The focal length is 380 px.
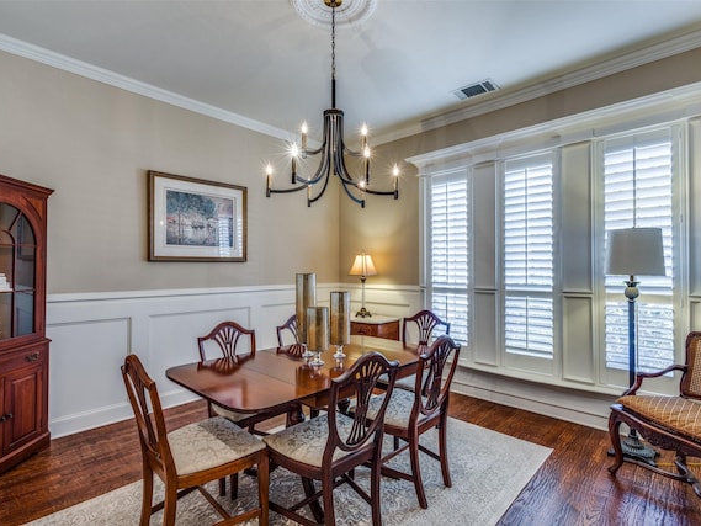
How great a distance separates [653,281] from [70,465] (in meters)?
4.36

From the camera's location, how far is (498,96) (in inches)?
146

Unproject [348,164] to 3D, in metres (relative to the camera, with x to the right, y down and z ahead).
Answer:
(-0.03, -1.32, 5.15)

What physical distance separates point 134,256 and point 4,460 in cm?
167

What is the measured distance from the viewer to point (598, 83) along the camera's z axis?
126 inches

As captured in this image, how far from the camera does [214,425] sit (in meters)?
2.05

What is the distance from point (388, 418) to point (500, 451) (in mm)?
1111

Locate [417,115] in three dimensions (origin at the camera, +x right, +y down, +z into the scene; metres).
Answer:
(0.72, -1.60, 4.17)

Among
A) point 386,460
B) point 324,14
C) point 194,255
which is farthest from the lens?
point 194,255

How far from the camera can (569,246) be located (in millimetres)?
3307

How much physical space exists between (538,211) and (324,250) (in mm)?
2629

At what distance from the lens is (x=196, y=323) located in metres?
3.80

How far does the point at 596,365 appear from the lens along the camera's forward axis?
317 centimetres

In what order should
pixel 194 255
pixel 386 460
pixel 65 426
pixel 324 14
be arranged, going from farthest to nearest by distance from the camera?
pixel 194 255 > pixel 65 426 > pixel 324 14 > pixel 386 460

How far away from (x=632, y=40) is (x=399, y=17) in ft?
5.75

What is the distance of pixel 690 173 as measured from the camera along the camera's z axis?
2.75 m

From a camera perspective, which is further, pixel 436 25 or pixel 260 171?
pixel 260 171

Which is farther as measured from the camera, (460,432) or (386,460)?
(460,432)

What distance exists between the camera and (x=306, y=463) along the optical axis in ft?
5.79

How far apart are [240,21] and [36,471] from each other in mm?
3253

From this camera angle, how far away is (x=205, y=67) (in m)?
3.13

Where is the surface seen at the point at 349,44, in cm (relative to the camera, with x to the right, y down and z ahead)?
(-1, -161, 283)
